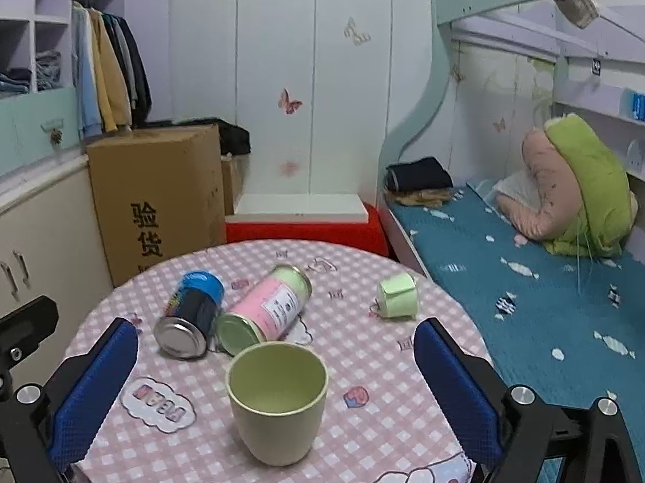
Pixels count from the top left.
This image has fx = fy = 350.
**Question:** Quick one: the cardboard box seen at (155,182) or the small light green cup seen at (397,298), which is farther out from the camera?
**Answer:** Looks like the cardboard box.

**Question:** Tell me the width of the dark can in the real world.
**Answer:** 0.062m

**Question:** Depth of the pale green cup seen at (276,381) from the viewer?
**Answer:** That's 0.298m.

